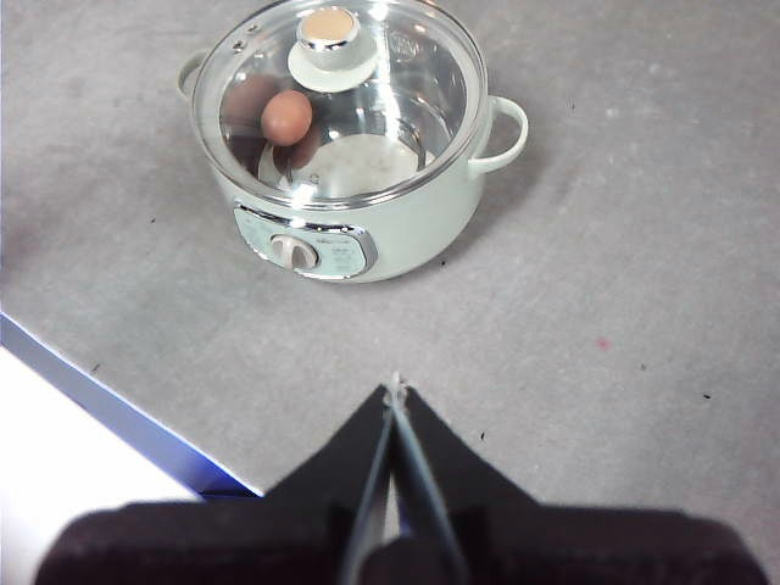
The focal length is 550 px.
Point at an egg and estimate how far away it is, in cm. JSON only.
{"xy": [288, 116], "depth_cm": 50.4}
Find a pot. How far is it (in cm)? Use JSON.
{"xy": [347, 134], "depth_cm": 54.8}
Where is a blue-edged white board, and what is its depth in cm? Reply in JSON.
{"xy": [84, 463], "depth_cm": 46.1}
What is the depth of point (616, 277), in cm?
50.1
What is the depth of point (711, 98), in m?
0.582
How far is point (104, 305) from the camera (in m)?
0.522
